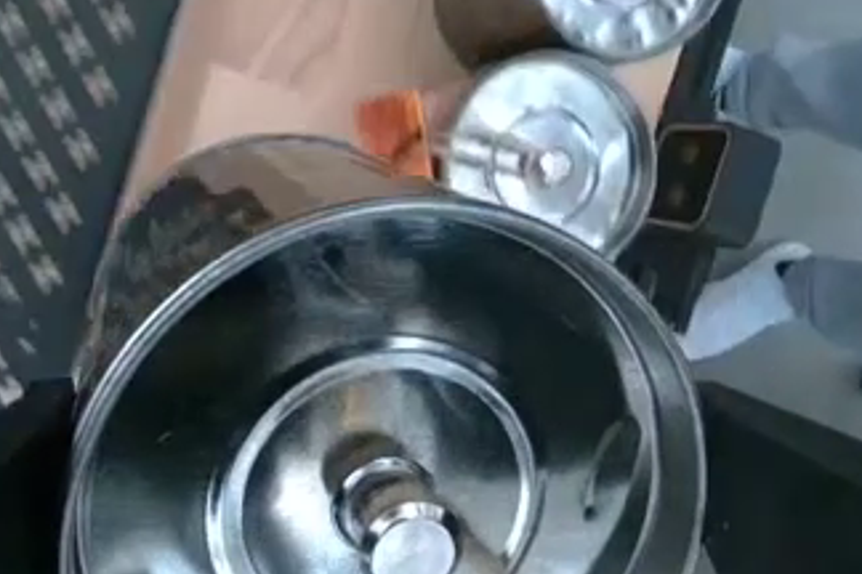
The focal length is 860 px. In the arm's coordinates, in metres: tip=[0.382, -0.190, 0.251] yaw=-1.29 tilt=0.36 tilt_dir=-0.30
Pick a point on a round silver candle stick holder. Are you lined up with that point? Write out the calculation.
Round silver candle stick holder: at (384, 455)
Spot straight below the gripper: (392, 429)
Gap right in the image: about -0.004 m
Gap up in the image: about -0.001 m
Image right, in the arm's axes = (cos(yaw), sin(yaw)) = (cos(-1.29), sin(-1.29)) = (0.277, -0.961)
Image up, in the arm's axes = (-sin(yaw), cos(yaw)) = (0.961, 0.277)
Move = gap right * image right + gap up * image up = -0.004 * (0.277, -0.961) + (-0.001) * (0.961, 0.277) = (-0.002, 0.004) m
Goal = tip + move = (0.382, -0.190) + (-0.002, 0.004) = (0.380, -0.186) m
Length of the move = sqrt((-0.002)^2 + 0.004^2) = 0.004 m
Lined up (within 0.02 m)? 0.004 < 0.02, so yes
